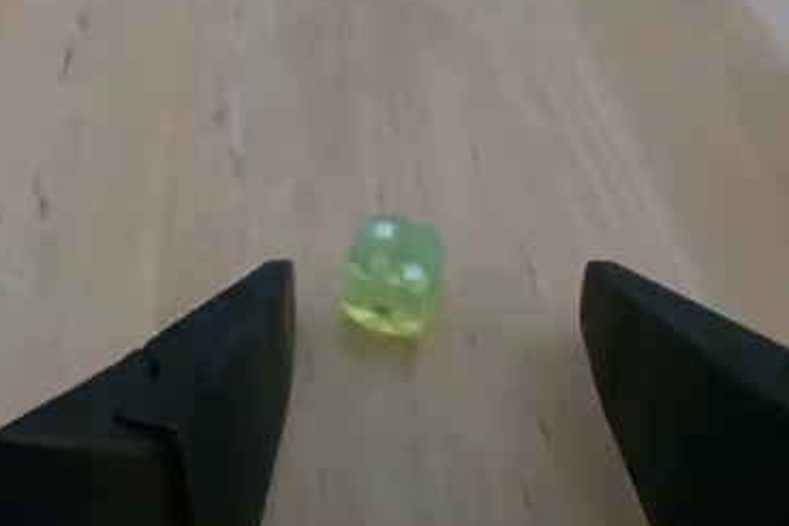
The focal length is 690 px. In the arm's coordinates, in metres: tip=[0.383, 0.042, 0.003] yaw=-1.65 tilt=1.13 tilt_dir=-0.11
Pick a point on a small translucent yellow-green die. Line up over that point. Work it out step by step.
Small translucent yellow-green die: at (394, 276)
Going straight down, the gripper lands at: (435, 287)
Error right in the image ~ -0.007 m
Error up in the image ~ -0.002 m
Image right, in the arm's axes = (cos(yaw), sin(yaw)) = (cos(-1.65), sin(-1.65)) = (-0.079, -0.997)
Image up, in the arm's axes = (-sin(yaw), cos(yaw)) = (0.997, -0.079)
Move = error right * image right + error up * image up = -0.007 * (-0.079, -0.997) + (-0.002) * (0.997, -0.079) = (-0.001, 0.007) m
Goal = tip + move = (0.383, 0.042) + (-0.001, 0.007) = (0.382, 0.049) m
Length of the move = sqrt((-0.001)**2 + 0.007**2) = 0.007 m
Lined up before moving (within 0.02 m)? 0.007 < 0.02, so yes
